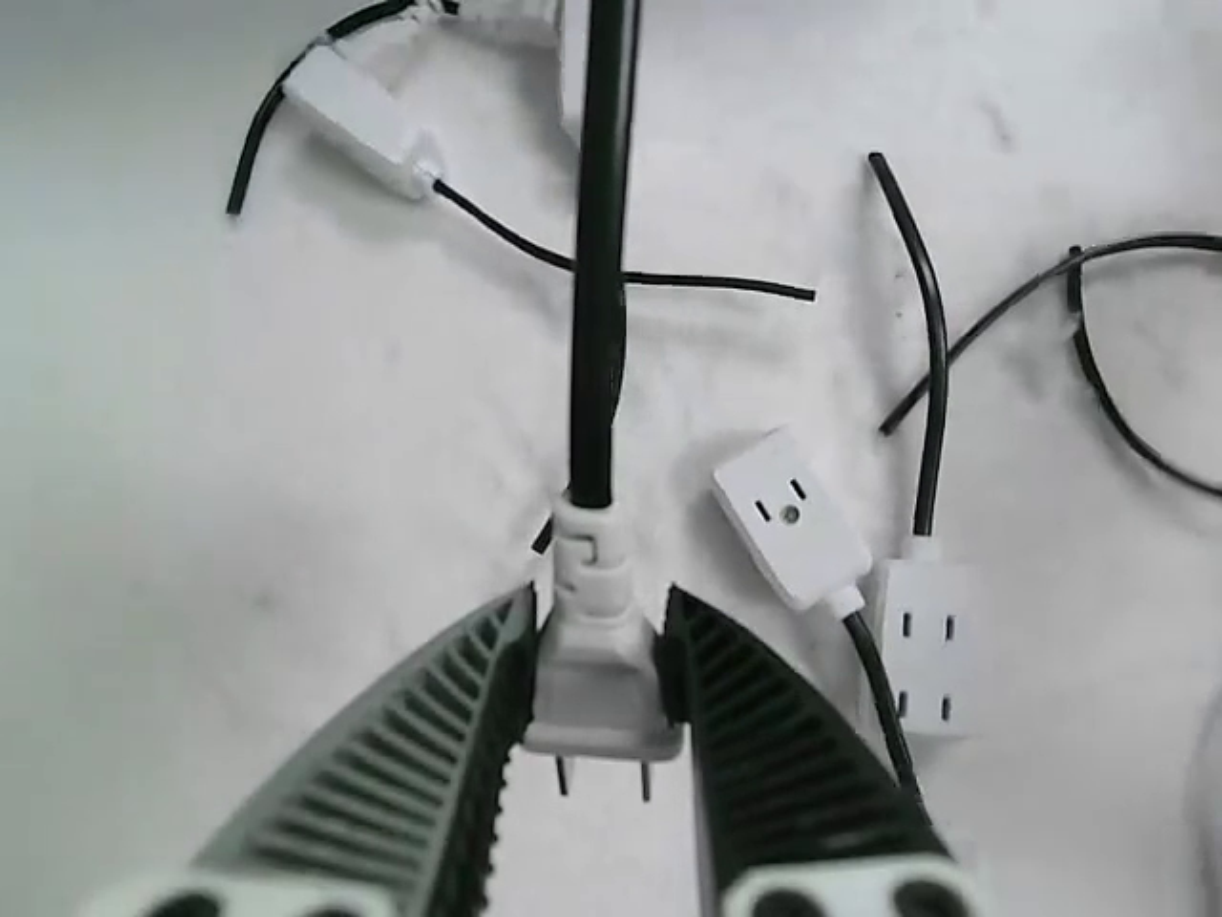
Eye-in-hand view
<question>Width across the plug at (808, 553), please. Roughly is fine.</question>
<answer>3 cm.</answer>
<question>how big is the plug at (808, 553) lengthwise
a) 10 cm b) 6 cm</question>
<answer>b</answer>
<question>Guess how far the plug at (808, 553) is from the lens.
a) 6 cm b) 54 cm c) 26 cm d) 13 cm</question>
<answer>c</answer>
